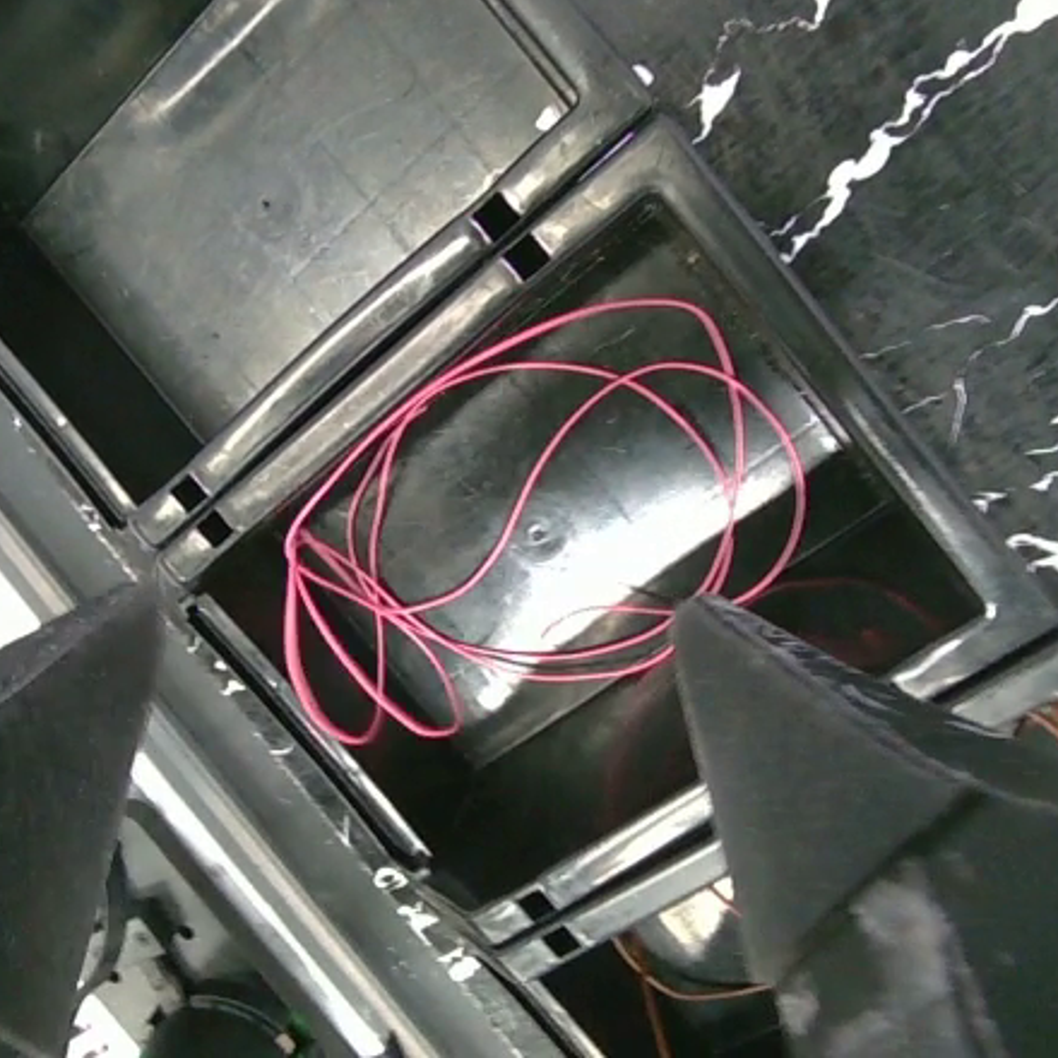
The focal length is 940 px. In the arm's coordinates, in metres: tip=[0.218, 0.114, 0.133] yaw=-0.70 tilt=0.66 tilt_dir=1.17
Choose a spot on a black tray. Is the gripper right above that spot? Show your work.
Black tray: pixel (171, 150)
Where the gripper would land: (518, 458)
Gap right in the picture: about -0.102 m
Gap up in the picture: about 0.084 m
Picture right, in the arm's axes = (cos(yaw), sin(yaw)) = (cos(-0.70), sin(-0.70)) = (0.765, -0.644)
Picture up, in the arm's axes = (-sin(yaw), cos(yaw)) = (0.644, 0.765)
Move = gap right * picture right + gap up * picture up = -0.102 * (0.765, -0.644) + 0.084 * (0.644, 0.765) = (-0.024, 0.130) m
Goal = tip + move = (0.218, 0.114) + (-0.024, 0.130) = (0.194, 0.244) m
Length of the move = sqrt((-0.024)^2 + 0.130^2) = 0.132 m
Lined up (within 0.02 m)? 0.132 >= 0.02, so no
